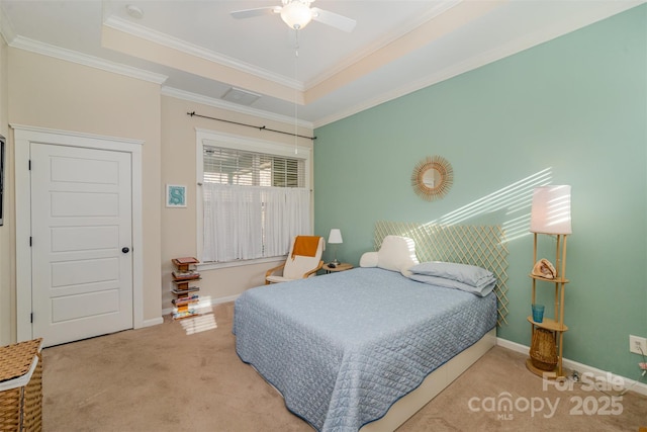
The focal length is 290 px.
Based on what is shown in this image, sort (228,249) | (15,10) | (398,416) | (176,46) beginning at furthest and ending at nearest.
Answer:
(228,249), (176,46), (15,10), (398,416)

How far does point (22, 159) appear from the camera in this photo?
8.35 ft

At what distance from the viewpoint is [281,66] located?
137 inches

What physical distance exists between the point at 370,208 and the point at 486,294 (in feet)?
6.03

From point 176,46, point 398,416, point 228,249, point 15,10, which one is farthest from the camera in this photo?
point 228,249

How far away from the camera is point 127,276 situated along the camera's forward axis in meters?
3.08

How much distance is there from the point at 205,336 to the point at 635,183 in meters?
3.80

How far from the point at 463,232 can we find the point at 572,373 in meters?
1.37

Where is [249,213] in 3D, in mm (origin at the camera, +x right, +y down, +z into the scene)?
(-1076, -29, 4152)

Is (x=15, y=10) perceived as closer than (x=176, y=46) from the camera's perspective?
Yes

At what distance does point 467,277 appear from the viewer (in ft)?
8.16

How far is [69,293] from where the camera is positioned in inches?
110

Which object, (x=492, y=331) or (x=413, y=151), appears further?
(x=413, y=151)

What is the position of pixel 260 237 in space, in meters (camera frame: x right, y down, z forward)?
(-0.94, 0.32, 4.28)

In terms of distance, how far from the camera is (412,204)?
3438mm

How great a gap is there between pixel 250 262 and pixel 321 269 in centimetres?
113

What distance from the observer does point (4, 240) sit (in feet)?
7.80

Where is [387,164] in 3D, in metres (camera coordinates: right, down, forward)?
(0.84, -0.67, 3.74)

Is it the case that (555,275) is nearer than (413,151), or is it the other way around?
(555,275)

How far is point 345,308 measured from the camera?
209 centimetres

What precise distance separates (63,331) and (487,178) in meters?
4.35

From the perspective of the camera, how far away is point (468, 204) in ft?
9.55

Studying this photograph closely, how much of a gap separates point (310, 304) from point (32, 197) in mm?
2721
